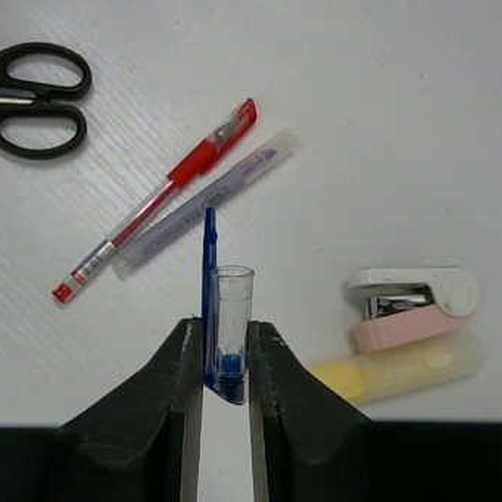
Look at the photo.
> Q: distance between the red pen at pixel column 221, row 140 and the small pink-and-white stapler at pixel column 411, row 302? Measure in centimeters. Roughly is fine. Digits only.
13
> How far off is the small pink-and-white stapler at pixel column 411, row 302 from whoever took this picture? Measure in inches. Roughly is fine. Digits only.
12
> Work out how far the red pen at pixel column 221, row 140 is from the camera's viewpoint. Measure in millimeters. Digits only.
312
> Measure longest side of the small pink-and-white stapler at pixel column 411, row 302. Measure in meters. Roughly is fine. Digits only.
0.06
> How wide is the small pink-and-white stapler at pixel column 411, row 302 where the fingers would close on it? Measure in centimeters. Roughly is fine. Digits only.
4
